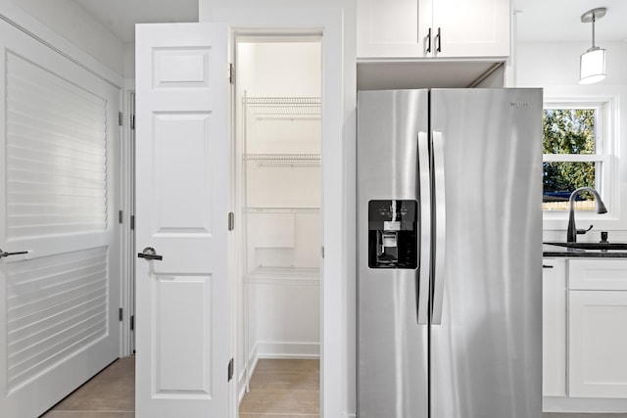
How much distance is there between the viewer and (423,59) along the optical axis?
202 cm

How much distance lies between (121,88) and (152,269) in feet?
6.02

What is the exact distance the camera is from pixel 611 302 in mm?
2139

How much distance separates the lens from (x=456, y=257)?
71.6 inches

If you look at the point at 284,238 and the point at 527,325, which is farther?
the point at 284,238

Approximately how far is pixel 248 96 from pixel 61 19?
121 cm

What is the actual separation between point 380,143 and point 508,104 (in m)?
0.64

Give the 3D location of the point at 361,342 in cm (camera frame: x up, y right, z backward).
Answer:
(-65, 24, -186)

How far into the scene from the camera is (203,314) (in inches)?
74.6

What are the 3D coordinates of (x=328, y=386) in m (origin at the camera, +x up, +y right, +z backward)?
(-0.92, 0.08, -1.98)

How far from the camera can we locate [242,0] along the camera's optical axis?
198cm

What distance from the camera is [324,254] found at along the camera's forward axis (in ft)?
6.57

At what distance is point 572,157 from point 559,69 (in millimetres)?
679

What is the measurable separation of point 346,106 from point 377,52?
12.9 inches

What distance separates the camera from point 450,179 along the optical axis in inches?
71.6

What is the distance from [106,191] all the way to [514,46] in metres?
2.87

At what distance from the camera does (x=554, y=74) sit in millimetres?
2895

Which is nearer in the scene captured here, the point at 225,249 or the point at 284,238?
the point at 225,249

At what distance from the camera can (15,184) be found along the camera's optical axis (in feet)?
6.53

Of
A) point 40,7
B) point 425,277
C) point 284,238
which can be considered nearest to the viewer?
point 425,277

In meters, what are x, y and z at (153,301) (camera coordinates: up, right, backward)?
(-0.46, -0.80, -1.90)

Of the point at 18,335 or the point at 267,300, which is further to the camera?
the point at 267,300

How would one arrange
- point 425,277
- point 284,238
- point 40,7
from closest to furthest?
point 425,277 → point 40,7 → point 284,238
